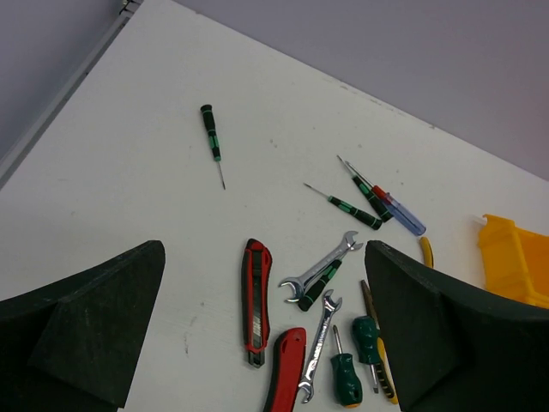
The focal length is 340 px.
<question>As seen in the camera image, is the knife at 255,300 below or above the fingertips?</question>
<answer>In the camera image, the knife at 255,300 is below the fingertips.</answer>
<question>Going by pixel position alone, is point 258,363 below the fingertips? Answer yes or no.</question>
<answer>Yes.</answer>
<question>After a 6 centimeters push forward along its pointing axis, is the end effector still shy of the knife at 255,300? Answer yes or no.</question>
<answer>yes</answer>
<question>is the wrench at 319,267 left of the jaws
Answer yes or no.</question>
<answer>no</answer>
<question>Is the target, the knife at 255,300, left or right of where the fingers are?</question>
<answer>That's left.</answer>
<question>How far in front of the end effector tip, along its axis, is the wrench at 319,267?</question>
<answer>The wrench at 319,267 is 0.162 meters ahead.</answer>
